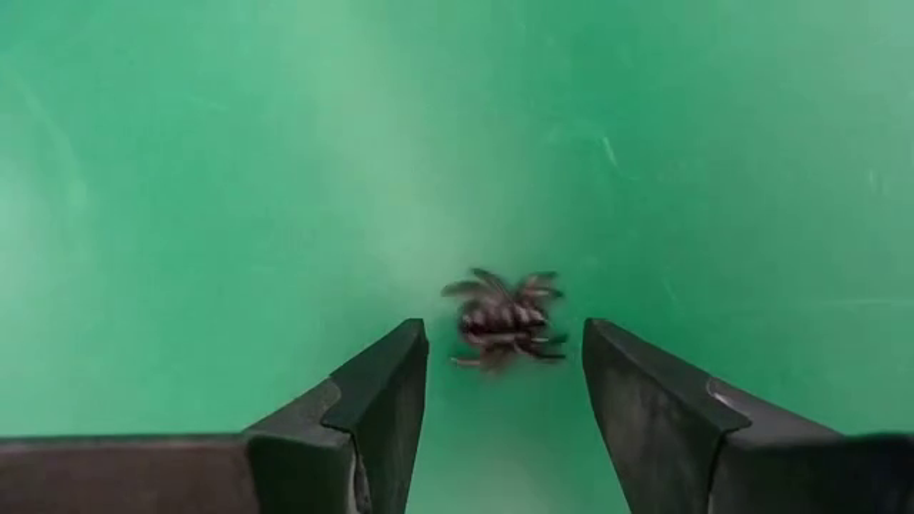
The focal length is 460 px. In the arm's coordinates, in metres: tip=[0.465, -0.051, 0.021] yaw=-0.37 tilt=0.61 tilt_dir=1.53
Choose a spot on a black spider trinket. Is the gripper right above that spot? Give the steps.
Black spider trinket: pixel (503, 317)
Where the gripper would land: (507, 342)
Offset right in the image ≈ 0.000 m
Offset up in the image ≈ 0.006 m
Image right, in the arm's axes = (cos(yaw), sin(yaw)) = (cos(-0.37), sin(-0.37)) = (0.932, -0.362)
Image up, in the arm's axes = (-sin(yaw), cos(yaw)) = (0.362, 0.932)
Move = offset right × image right + offset up × image up = 0.000 × (0.932, -0.362) + 0.006 × (0.362, 0.932) = (0.002, 0.006) m
Goal = tip + move = (0.465, -0.051) + (0.002, 0.006) = (0.467, -0.045) m
Distance to move = √(0.002² + 0.006²) = 0.006 m
Lined up (within 0.02 m)? 0.006 < 0.02, so yes
